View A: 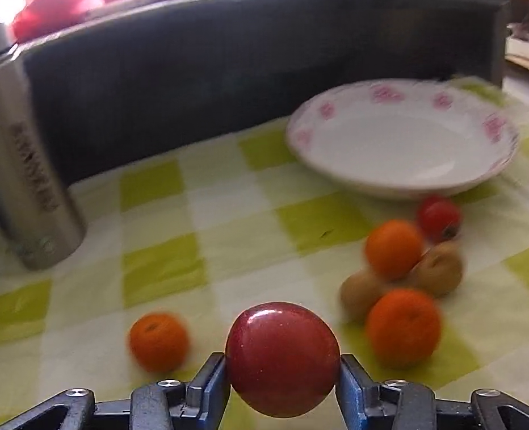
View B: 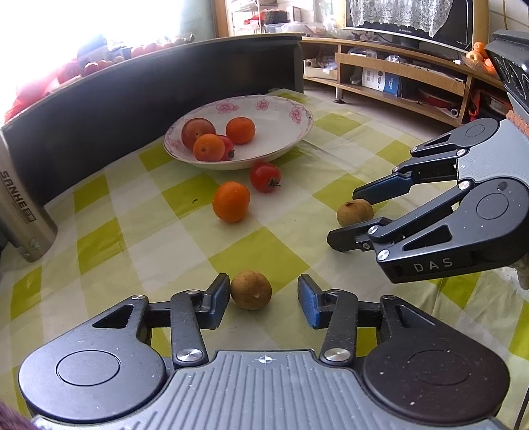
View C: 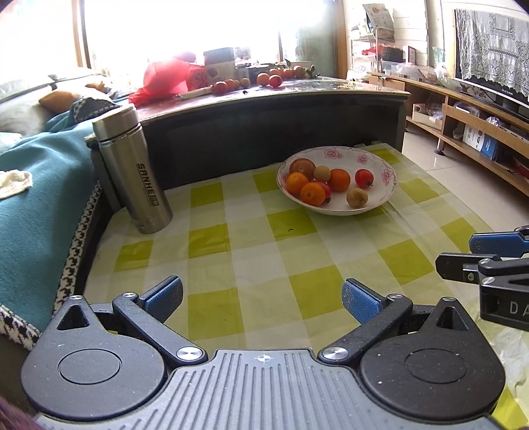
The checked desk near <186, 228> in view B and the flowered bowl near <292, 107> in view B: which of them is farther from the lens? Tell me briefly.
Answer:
I'd go with the flowered bowl.
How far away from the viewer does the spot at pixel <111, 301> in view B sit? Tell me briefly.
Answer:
Somewhere near 16.0 cm.
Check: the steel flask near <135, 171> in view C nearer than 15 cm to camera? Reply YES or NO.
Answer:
NO
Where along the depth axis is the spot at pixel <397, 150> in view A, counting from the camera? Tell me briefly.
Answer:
Estimated at 32.5 cm.
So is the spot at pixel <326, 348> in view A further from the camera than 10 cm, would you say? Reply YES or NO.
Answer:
YES
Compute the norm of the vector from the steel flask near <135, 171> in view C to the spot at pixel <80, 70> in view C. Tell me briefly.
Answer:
roughly 217.2 cm
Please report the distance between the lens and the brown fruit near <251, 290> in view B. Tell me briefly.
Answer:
I'd estimate 13.8 cm.
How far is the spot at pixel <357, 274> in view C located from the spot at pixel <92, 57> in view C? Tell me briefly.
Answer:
312.2 cm
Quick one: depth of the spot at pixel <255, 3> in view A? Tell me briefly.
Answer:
Approximately 33.8 cm.
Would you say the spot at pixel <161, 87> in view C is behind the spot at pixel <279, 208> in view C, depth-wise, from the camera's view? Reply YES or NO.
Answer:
YES
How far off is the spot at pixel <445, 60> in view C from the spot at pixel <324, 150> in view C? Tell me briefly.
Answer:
approx 146.7 cm
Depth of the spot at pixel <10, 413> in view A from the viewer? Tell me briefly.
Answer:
Approximately 18.1 cm.
